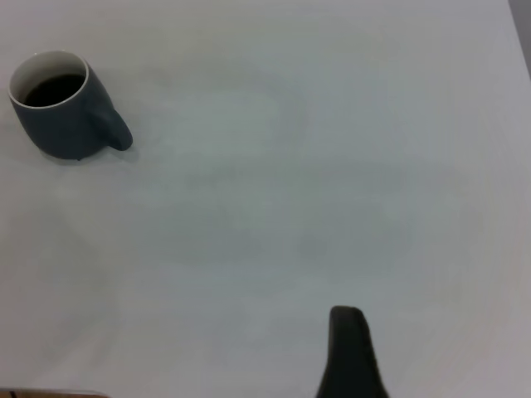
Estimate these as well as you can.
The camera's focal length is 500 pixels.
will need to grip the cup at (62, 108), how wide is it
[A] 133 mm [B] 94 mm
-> B
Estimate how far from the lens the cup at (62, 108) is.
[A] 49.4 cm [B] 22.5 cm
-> A
